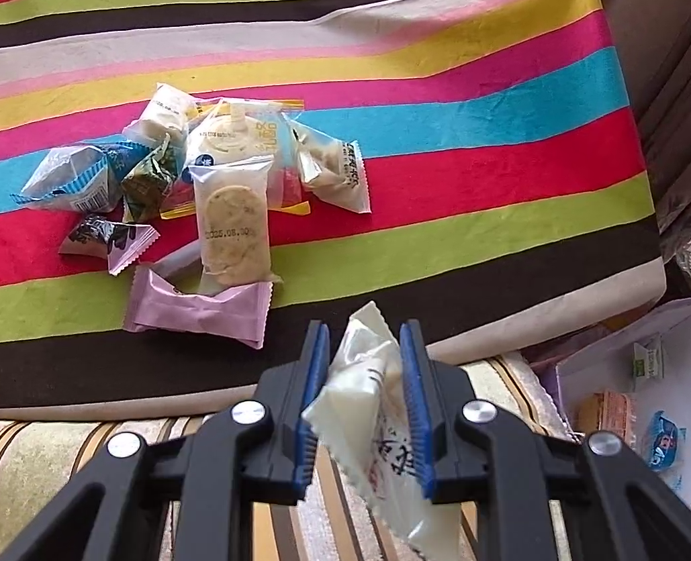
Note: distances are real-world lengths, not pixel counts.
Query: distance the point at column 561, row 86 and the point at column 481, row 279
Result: about 9.4 inches
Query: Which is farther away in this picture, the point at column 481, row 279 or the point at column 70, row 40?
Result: the point at column 70, row 40
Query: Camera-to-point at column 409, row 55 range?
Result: about 15.2 inches
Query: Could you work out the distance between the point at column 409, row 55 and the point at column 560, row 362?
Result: about 13.2 inches
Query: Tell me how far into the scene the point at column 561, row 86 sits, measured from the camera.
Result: about 13.4 inches
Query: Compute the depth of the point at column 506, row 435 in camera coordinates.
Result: about 2.7 inches
